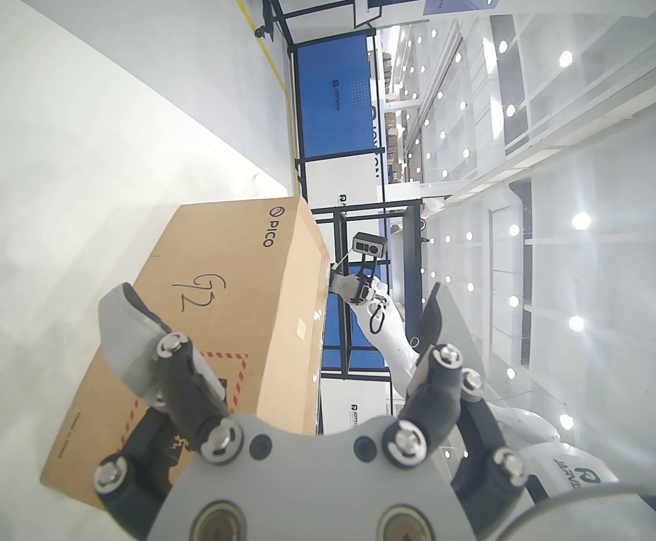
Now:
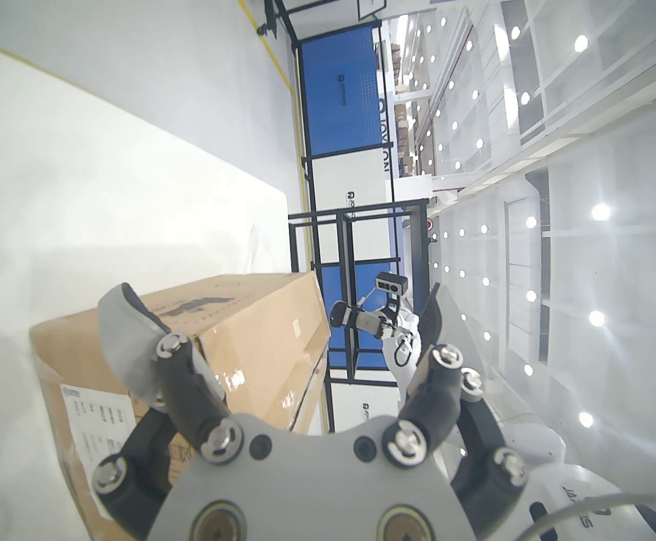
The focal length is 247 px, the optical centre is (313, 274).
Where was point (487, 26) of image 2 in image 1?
[476, 40]
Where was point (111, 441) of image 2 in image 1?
hidden
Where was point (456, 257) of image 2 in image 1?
[442, 263]
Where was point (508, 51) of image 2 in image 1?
[496, 64]
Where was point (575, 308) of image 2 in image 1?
[556, 313]
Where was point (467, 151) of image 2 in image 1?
[454, 160]
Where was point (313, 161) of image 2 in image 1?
[306, 163]
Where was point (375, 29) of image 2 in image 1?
[369, 38]
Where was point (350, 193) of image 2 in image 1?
[342, 196]
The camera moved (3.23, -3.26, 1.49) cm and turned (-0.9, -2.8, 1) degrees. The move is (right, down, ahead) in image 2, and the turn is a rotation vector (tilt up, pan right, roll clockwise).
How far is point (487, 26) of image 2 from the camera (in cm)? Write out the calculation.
In image 1: (476, 40)
Lens distortion: too large to triangulate
Depth by eye ≈ 345.0 cm
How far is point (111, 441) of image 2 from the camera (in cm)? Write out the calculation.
In image 1: hidden, so can't triangulate
Depth by eye ≈ 16.3 cm
